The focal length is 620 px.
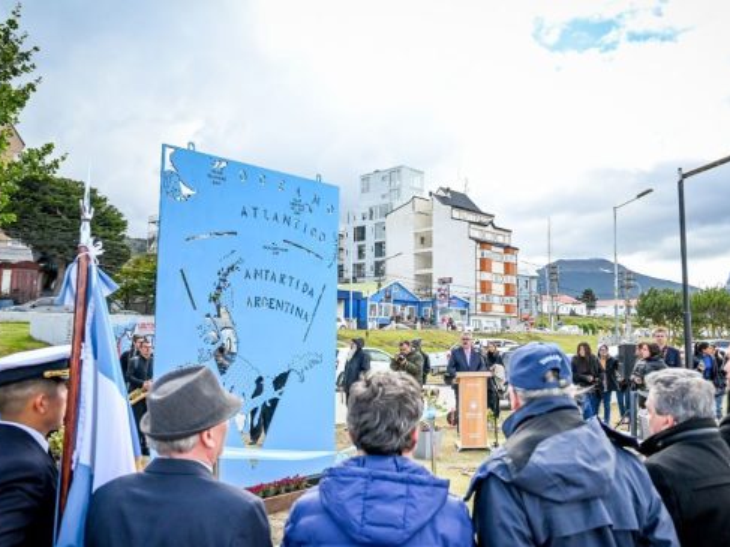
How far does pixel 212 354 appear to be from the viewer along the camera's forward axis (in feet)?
22.6

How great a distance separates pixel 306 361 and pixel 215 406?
5.58m

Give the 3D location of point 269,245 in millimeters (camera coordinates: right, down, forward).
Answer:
(-1146, -343, 7465)

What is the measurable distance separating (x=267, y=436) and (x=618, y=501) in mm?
5709

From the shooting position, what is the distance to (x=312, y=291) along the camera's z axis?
26.1 ft

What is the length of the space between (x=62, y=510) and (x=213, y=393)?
705mm

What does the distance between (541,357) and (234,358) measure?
5.18 meters

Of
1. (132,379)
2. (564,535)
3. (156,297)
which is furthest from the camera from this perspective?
(132,379)

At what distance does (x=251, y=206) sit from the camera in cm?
730

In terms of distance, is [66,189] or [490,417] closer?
[490,417]

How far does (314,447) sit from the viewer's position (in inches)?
313

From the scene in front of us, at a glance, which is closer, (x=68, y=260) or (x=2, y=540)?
(x=2, y=540)

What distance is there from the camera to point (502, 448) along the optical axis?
2.39m

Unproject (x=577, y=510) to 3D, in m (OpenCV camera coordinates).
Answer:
(0.78, 0.86, 2.20)

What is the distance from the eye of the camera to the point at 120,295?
2028 inches

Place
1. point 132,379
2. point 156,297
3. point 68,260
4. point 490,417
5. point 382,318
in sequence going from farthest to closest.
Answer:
point 382,318
point 68,260
point 490,417
point 132,379
point 156,297

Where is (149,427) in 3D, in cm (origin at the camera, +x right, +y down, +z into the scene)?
(-77, 55, 224)

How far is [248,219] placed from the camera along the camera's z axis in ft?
23.8

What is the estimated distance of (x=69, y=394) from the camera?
8.30 ft

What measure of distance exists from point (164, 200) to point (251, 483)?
334 centimetres

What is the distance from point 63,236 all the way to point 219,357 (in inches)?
2228

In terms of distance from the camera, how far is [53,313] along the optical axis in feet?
96.1

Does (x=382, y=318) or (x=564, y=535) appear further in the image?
(x=382, y=318)
